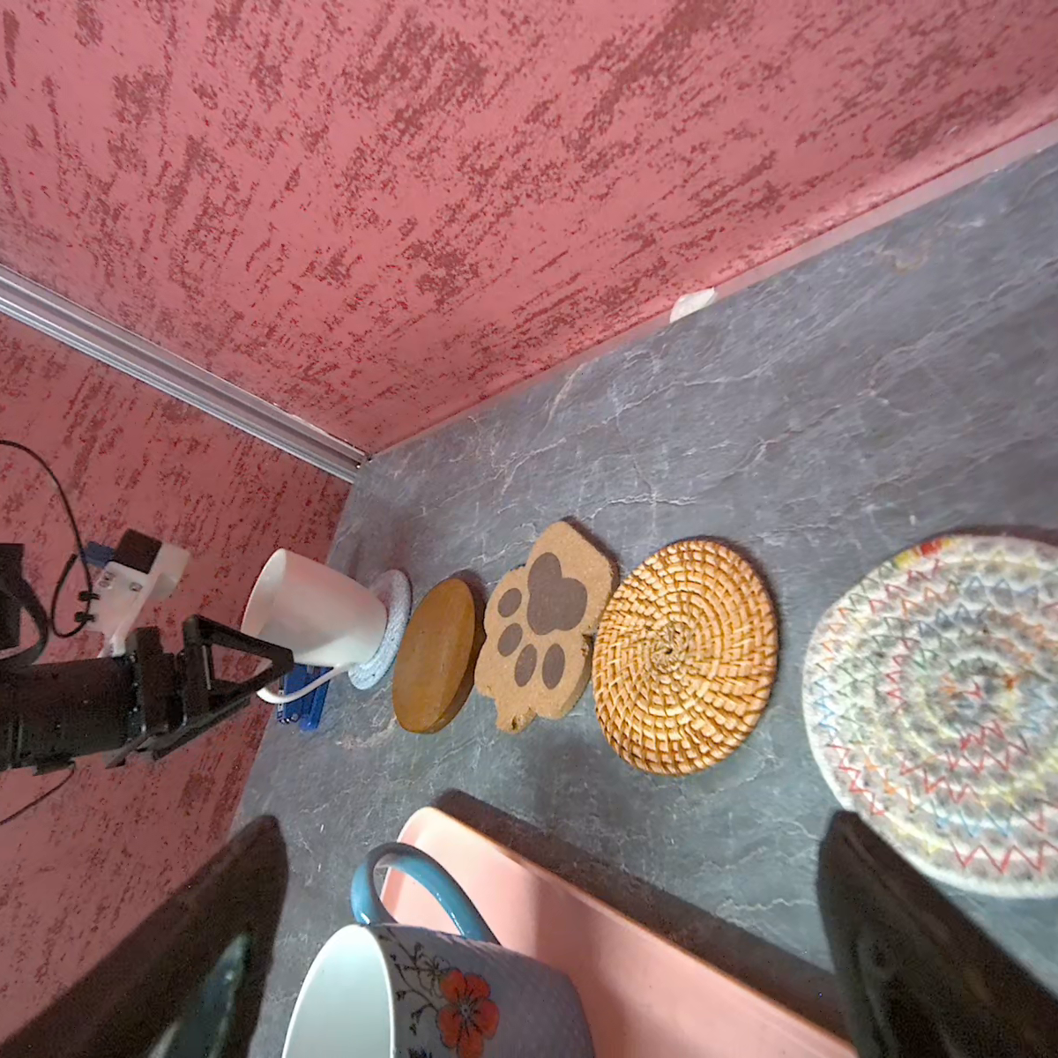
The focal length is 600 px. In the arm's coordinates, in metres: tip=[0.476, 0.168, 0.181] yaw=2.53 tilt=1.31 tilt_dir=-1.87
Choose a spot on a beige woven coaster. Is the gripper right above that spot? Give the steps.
Beige woven coaster: pixel (1000, 715)
Spot straight below the gripper: (942, 938)
Gap right in the image ≈ 0.041 m
Gap up in the image ≈ 0.050 m
Image right, in the arm's axes = (cos(yaw), sin(yaw)) = (cos(2.53), sin(2.53)) = (-0.819, 0.574)
Image up, in the arm's axes = (-sin(yaw), cos(yaw)) = (-0.574, -0.819)
Move = gap right * image right + gap up * image up = 0.041 * (-0.819, 0.574) + 0.050 * (-0.574, -0.819) = (-0.062, -0.017) m
New position = tip + move = (0.476, 0.168) + (-0.062, -0.017) = (0.414, 0.151) m
Length of the move = sqrt((-0.062)^2 + (-0.017)^2) = 0.064 m
Lined up (within 0.02 m)? 0.064 >= 0.02, so no
